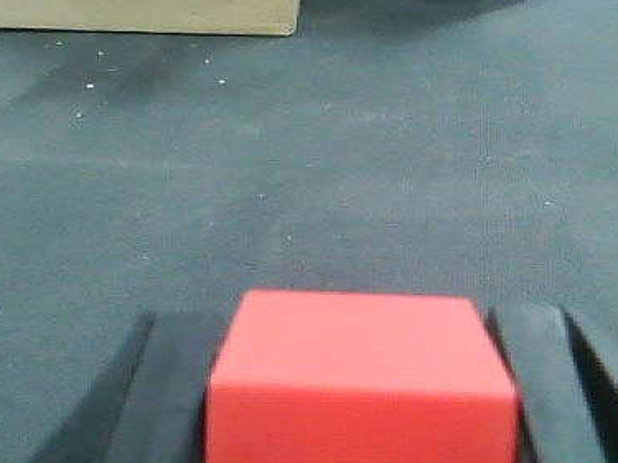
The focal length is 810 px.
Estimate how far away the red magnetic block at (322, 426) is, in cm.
8.4
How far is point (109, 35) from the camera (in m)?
1.08
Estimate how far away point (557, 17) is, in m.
1.12
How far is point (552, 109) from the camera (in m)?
0.85
